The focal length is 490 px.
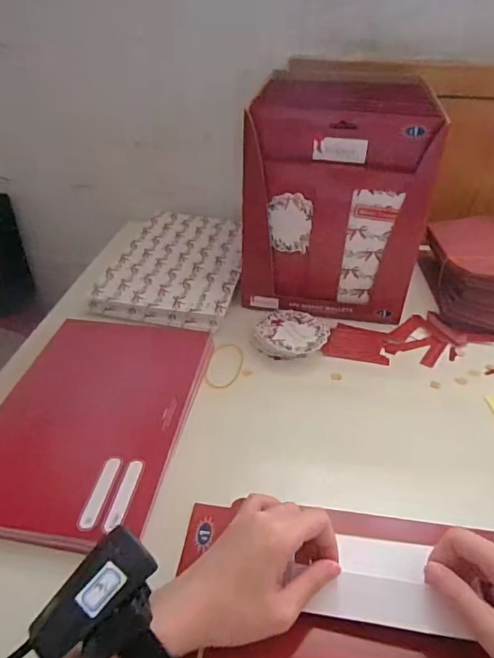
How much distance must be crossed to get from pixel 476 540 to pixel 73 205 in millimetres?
872

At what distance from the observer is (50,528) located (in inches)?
16.95

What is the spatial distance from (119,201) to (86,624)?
845mm

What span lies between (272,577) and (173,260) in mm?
469

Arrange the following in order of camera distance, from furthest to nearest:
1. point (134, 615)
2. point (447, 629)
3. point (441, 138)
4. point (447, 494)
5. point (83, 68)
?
point (83, 68), point (441, 138), point (447, 494), point (447, 629), point (134, 615)

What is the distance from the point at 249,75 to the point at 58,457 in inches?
23.45

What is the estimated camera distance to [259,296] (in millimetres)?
621

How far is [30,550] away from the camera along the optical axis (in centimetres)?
47.1

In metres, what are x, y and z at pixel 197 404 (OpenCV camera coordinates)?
(-0.049, 0.076, 0.494)

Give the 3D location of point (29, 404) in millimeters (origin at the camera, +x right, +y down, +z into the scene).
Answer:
(-205, 71, 463)

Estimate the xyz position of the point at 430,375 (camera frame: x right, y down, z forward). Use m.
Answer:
(0.200, 0.051, 0.535)

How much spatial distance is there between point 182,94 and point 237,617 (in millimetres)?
712

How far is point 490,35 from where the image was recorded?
2.190ft

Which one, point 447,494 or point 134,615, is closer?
point 134,615

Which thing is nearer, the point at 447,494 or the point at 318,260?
the point at 447,494

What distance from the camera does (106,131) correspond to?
0.930m

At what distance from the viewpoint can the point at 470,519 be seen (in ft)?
1.348

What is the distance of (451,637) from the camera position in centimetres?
31.6

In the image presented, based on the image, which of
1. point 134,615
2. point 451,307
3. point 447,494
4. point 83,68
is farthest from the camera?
point 83,68

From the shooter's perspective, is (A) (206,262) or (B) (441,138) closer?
(B) (441,138)

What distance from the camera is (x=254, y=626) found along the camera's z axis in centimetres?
29.3

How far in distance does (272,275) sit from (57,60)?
609 mm

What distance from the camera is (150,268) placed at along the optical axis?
665 mm
